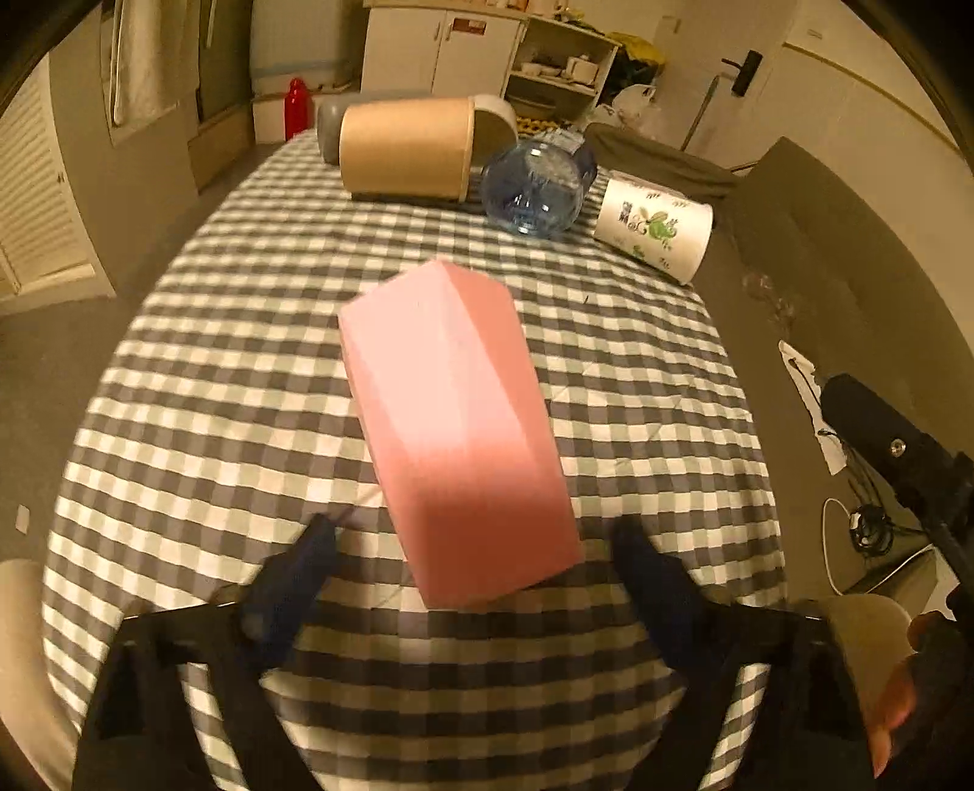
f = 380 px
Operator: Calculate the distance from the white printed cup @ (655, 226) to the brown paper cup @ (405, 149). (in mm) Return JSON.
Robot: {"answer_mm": 177}
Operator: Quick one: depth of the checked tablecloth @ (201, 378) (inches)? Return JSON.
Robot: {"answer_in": 5.6}
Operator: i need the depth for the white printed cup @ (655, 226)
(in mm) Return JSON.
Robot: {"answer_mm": 217}
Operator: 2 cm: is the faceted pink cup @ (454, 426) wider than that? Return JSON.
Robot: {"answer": true}
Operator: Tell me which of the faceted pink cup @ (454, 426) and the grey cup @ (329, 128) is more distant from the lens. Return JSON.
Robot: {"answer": "grey cup"}
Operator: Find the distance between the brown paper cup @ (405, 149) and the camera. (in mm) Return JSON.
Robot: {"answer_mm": 193}
